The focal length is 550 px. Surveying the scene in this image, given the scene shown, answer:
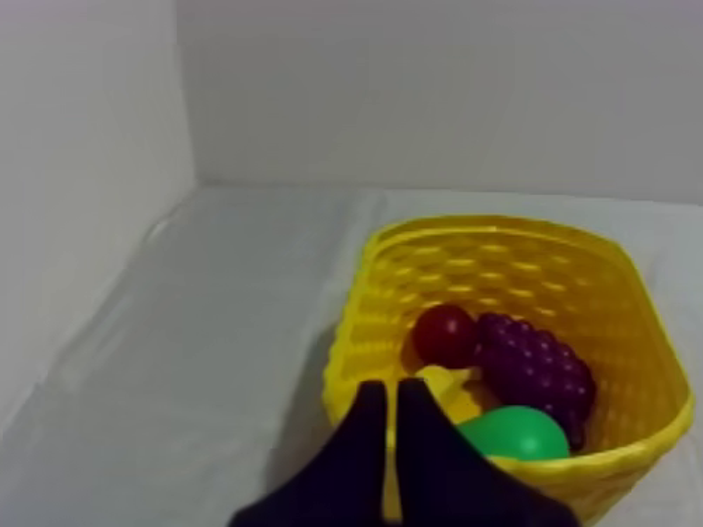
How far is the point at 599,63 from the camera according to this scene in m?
0.584

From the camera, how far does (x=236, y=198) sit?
2.372ft

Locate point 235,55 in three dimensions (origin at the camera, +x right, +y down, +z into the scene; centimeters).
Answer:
(-15.3, -27.1, 66.0)

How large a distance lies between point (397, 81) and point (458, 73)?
0.247ft

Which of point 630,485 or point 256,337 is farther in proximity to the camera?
point 256,337

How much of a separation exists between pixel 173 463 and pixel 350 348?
0.162m

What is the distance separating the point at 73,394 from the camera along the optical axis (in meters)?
0.417

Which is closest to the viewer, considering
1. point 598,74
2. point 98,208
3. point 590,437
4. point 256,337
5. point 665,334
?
point 665,334

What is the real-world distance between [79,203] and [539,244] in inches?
16.89

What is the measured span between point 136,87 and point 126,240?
0.179 metres

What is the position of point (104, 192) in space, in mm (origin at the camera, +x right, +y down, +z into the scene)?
(-266, -76, 538)

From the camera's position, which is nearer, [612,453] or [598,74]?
[612,453]

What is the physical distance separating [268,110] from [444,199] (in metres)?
0.257

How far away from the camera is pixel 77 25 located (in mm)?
448

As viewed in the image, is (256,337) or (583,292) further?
(256,337)

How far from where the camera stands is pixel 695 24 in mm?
531

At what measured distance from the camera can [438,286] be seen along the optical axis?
0.420 m

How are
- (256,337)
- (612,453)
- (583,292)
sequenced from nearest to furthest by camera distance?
1. (612,453)
2. (583,292)
3. (256,337)

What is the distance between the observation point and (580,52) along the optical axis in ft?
1.914

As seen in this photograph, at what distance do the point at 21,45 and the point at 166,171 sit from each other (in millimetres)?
306

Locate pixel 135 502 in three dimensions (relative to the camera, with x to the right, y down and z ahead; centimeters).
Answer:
(-14.8, 16.1, 32.2)

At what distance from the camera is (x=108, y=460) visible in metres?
0.355

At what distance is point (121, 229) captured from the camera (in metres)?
0.576
